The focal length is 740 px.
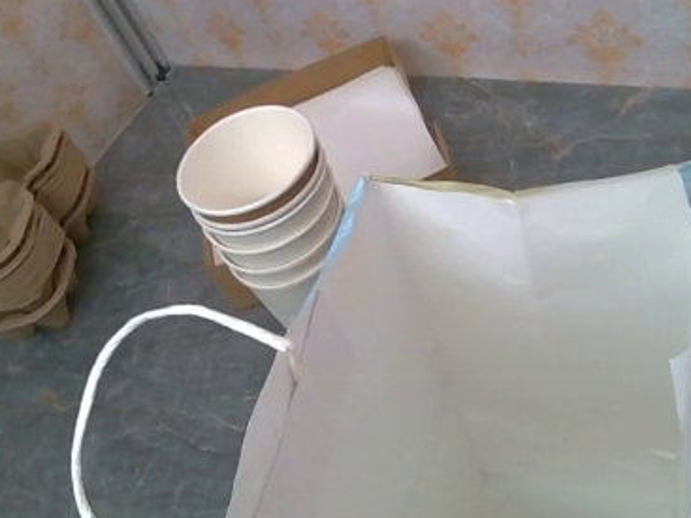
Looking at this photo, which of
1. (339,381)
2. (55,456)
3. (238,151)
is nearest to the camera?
(339,381)

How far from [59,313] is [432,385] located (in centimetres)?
44.0

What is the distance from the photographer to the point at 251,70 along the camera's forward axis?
855 mm

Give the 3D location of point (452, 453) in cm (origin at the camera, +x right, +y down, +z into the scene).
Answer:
(5.5, 10.0, 37.8)

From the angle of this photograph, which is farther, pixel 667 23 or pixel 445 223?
pixel 667 23

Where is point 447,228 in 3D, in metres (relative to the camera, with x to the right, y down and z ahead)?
(0.035, -0.010, 0.261)

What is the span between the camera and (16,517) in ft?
1.81

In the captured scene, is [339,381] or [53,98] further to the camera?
[53,98]

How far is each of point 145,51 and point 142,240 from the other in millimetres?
327

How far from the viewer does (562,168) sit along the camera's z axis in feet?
1.95

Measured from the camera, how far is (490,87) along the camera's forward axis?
0.69m

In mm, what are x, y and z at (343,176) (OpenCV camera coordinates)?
(-2, -70, 633)

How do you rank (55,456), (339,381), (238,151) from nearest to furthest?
(339,381) → (238,151) → (55,456)

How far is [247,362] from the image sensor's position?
0.57 m

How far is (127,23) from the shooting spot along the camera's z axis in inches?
35.47

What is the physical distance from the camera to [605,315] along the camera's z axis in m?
0.28

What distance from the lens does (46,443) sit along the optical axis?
1.935ft

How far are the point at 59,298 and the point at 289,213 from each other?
12.36 inches

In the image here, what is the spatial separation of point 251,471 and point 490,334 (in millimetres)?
136

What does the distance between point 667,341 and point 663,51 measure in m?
0.40

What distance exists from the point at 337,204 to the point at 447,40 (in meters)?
0.31

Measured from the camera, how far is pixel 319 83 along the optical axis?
2.348 feet

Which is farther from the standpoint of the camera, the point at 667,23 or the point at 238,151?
the point at 667,23
